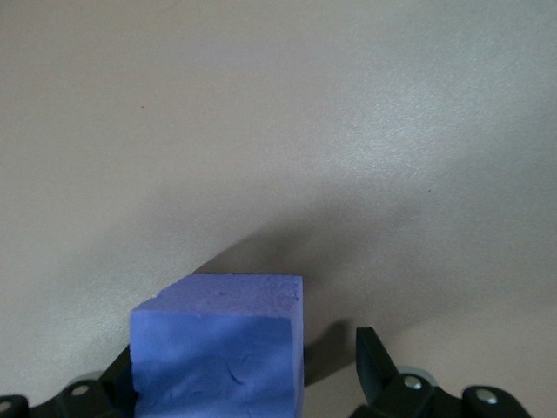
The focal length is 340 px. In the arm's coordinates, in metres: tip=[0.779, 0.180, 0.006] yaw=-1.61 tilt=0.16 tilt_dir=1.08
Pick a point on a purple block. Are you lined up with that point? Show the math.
Purple block: at (218, 341)
Where the gripper would land: (258, 333)
Gap right in the picture ≈ -0.002 m
Gap up in the picture ≈ 0.020 m (measured parallel to the ground, though from here the point appears below the landing spot)
Picture right, in the arm's axes = (cos(yaw), sin(yaw)) = (cos(-1.61), sin(-1.61)) = (-0.039, -0.999)
Picture up, in the arm's axes = (-sin(yaw), cos(yaw)) = (0.999, -0.039)
Move = gap right × picture right + gap up × picture up = -0.002 × (-0.039, -0.999) + 0.020 × (0.999, -0.039) = (0.020, 0.001) m
Target = tip + move = (0.779, 0.180) + (0.020, 0.001) = (0.799, 0.181) m
Length of the move = √(0.020² + 0.001²) = 0.02002 m
Lined up (within 0.02 m)? 0.02002 ≥ 0.02, so no
